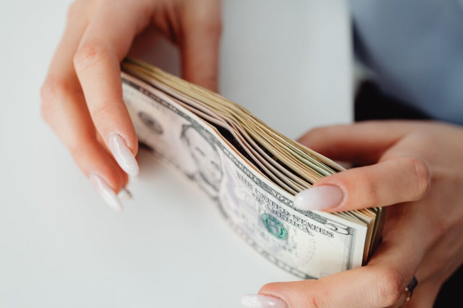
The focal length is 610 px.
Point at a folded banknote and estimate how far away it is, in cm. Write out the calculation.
Location: (248, 174)
Edges: (121, 68), (361, 264)
Span in the image = √((361 - 121)² + (264 - 68)²) = 310 px
Real span ≈ 12.5 cm
Distance = focal length · real span / span in the image = 610 · 12.5 / 310 = 24.6 cm
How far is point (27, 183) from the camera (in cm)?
29.2
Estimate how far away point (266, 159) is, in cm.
22.9
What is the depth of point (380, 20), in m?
0.327
